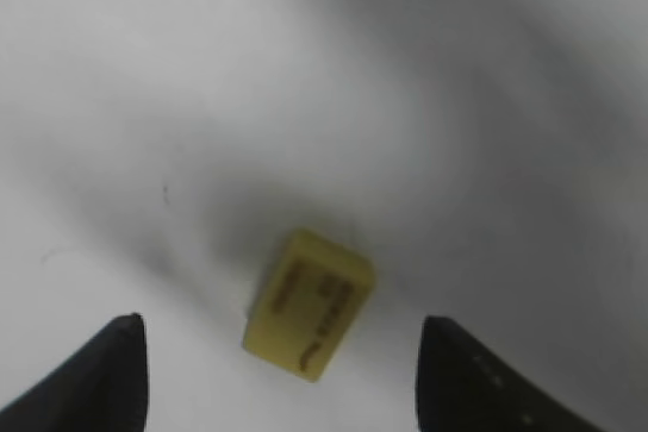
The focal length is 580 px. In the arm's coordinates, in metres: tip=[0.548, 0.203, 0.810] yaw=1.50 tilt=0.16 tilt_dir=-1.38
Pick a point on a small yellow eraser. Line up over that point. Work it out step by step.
Small yellow eraser: pixel (309, 305)
Where the gripper would land: (295, 304)
Gap right in the picture ≈ 0.004 m
Gap up in the picture ≈ 0.000 m
Picture right, in the arm's axes = (cos(yaw), sin(yaw)) = (cos(1.50), sin(1.50)) = (0.071, 0.997)
Picture up, in the arm's axes = (-sin(yaw), cos(yaw)) = (-0.997, 0.071)
Move = gap right * picture right + gap up * picture up = 0.004 * (0.071, 0.997) + 0.000 * (-0.997, 0.071) = (0.000, 0.004) m
New position = tip + move = (0.548, 0.203) + (0.000, 0.004) = (0.548, 0.207) m
Length of the move = sqrt(0.000^2 + 0.004^2) = 0.004 m
Lined up already (within 0.02 m)? 0.004 < 0.02, so yes
